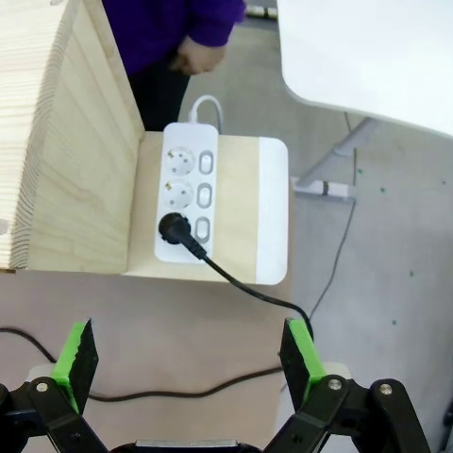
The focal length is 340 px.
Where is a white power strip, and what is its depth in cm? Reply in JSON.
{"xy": [190, 150], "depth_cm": 41.5}
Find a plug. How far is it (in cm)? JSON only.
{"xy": [175, 226], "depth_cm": 36.3}
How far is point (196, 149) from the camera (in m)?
0.41
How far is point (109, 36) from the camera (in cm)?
25.5
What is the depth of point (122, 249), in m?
0.41
